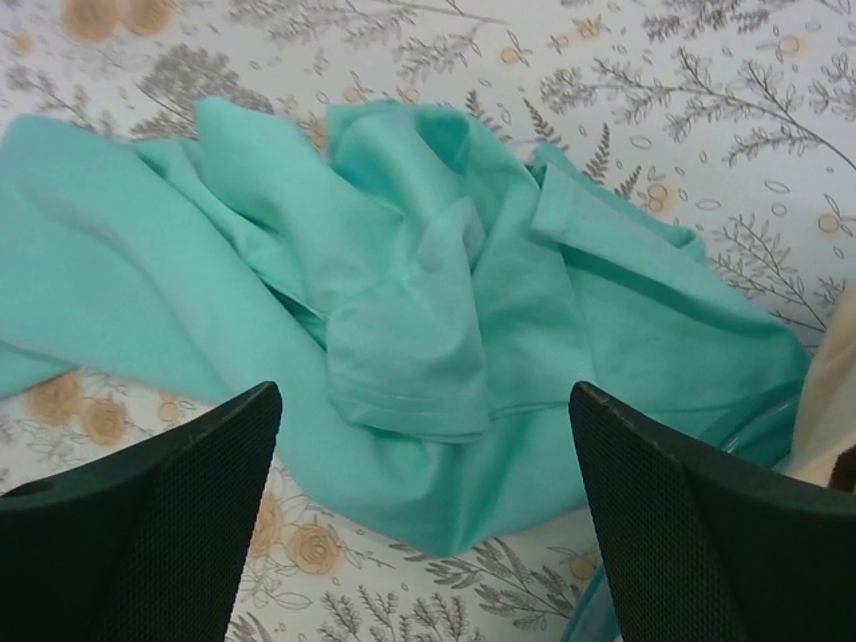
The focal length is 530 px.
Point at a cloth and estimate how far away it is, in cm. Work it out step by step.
Position in the image: (425, 286)
Edge pixels: (314, 498), (456, 113)
Size in pixels = √((456 - 314)² + (498 - 113)²) = 410 px
Real size ≈ 18.3 cm
Distance = focal length × real size / size in pixels = 530 × 18.3 / 410 = 23.7 cm
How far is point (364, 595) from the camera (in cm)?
27.5
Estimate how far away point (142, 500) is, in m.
0.079
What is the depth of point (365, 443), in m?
0.229
